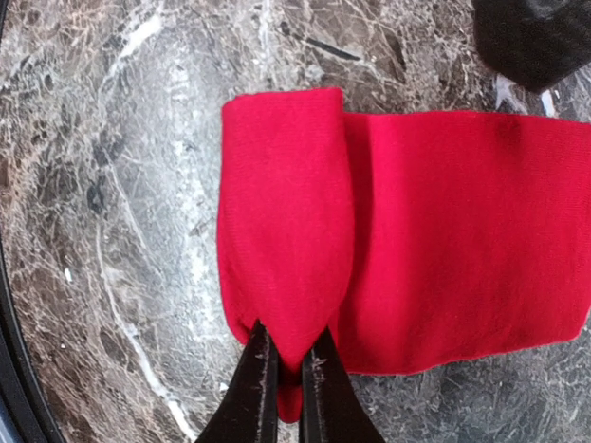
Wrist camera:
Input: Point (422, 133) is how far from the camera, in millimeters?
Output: 84 mm.
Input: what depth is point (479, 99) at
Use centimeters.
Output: 8.7 cm.
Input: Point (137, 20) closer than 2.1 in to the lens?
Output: No.
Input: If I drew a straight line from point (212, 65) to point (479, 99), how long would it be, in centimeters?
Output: 8.5 cm.
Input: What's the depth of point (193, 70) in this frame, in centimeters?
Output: 9.0 cm.
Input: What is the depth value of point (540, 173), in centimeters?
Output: 8.3 cm.
